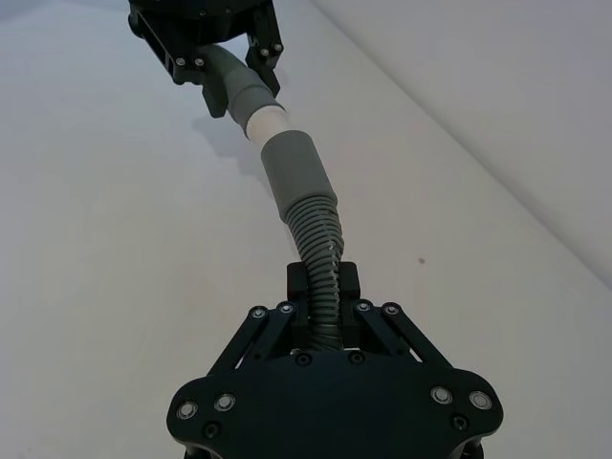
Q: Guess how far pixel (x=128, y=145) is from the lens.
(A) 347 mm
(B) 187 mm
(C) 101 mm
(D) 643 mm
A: A
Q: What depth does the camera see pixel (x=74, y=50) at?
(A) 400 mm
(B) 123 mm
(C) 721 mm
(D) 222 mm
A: A
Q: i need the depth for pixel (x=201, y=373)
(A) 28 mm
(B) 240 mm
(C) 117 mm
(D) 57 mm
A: B
